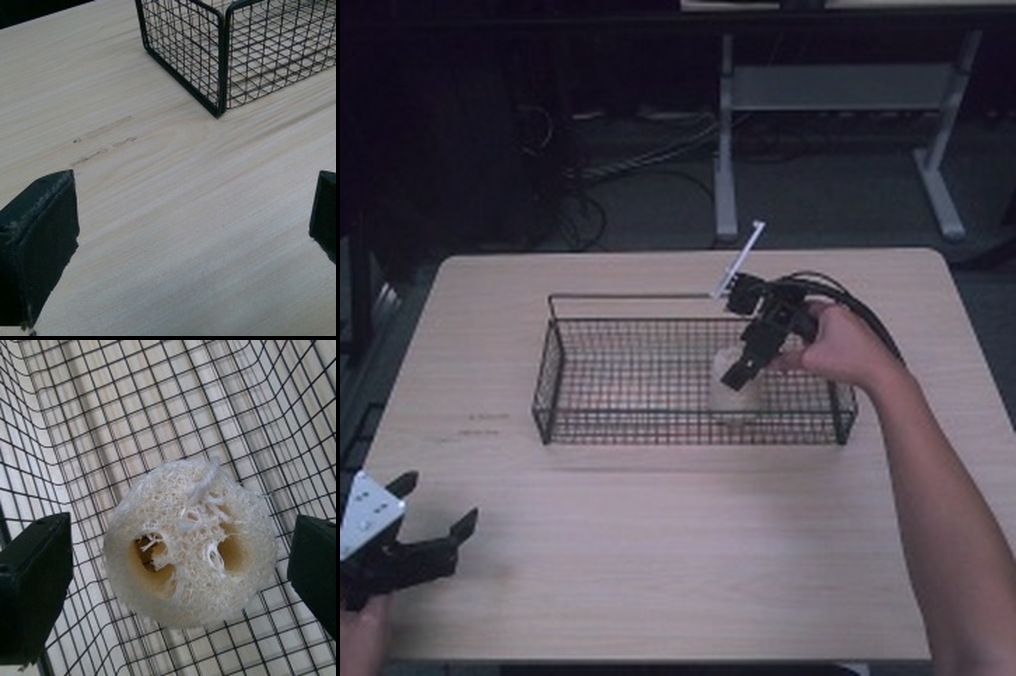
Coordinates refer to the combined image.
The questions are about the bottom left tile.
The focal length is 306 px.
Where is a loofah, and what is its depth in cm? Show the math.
Position in the image: (191, 543)
Endpoints: (124, 497), (253, 595)
Size in the image = √((253 - 124)² + (595 - 497)²) = 162 px
Real size ≈ 5.8 cm
Distance from the camera = focal length × real size / size in the image = 306 × 5.8 / 162 = 11.0 cm
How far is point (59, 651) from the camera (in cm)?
18.9
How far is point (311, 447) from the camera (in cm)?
18.2
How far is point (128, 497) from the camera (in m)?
0.105
